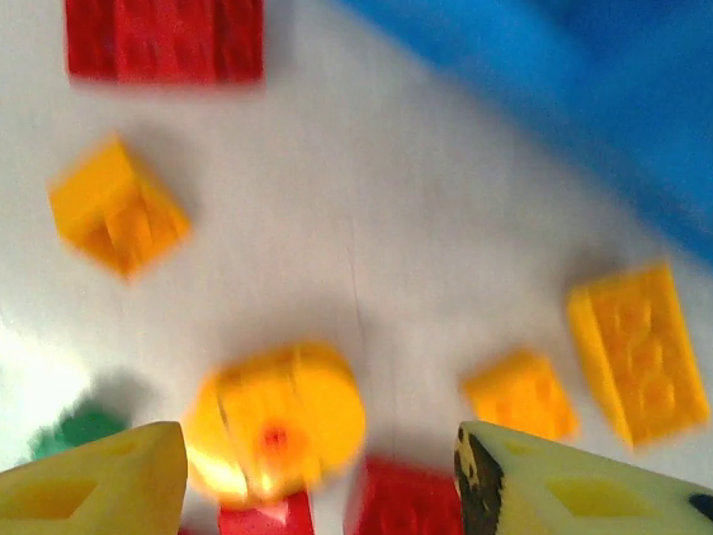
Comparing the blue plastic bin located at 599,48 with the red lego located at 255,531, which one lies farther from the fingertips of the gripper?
the blue plastic bin

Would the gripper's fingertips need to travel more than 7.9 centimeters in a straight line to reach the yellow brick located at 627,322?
yes

